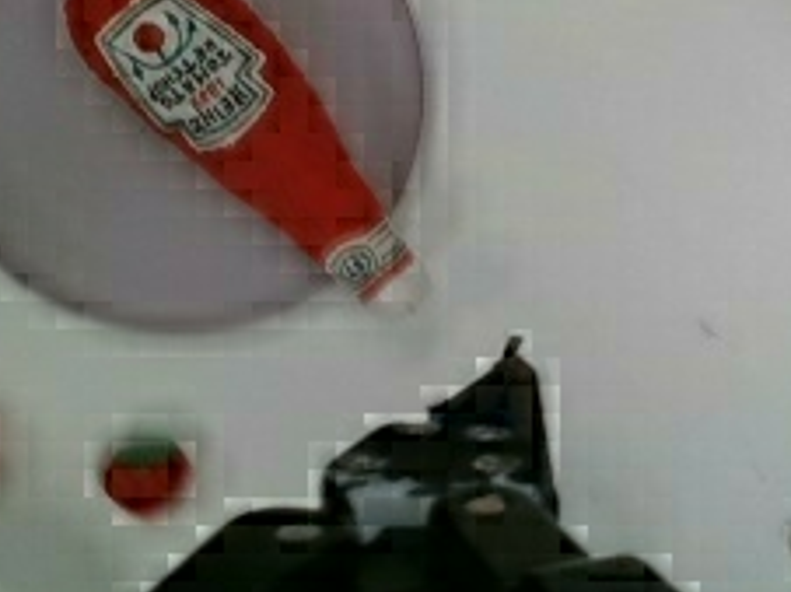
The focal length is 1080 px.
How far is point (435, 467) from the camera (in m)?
0.120
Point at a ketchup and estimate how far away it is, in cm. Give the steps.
Position in the image: (246, 141)
Edge pixels: (201, 162), (295, 68)
Size in pixels = √((295 − 201)² + (162 − 68)²) = 133 px
True size ≈ 6.1 cm
Depth = focal length × true size / size in pixels = 1080 × 6.1 / 133 = 49.5 cm
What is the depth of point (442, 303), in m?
0.535
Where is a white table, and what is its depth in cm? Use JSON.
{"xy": [771, 113], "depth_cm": 53.3}
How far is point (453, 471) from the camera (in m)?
0.119
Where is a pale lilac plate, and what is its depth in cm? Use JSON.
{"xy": [36, 201], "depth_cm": 52.8}
